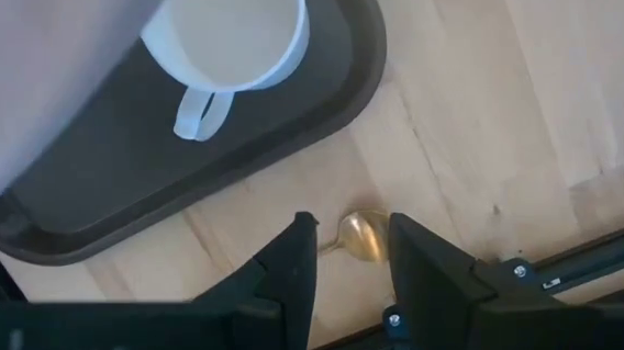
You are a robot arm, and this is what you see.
Query: How far is pixel (240,67) away from the gold spoon near (358,236)?
Result: approx. 17.0 cm
Query: Which sits further from the lens, the gold spoon near (358,236) or pixel (240,67)?
Result: the gold spoon near (358,236)
Query: Work out how far pixel (412,97) is from the camera's viewpoint.
Result: approx. 27.6 cm
Query: distance camera pixel (286,173)
Result: approx. 29.2 cm
Query: What distance is pixel (538,10) from the camera at?
Result: approx. 25.9 cm
Query: I need to know which is nearer the camera, pixel (450,103) or pixel (508,348).
Result: pixel (508,348)
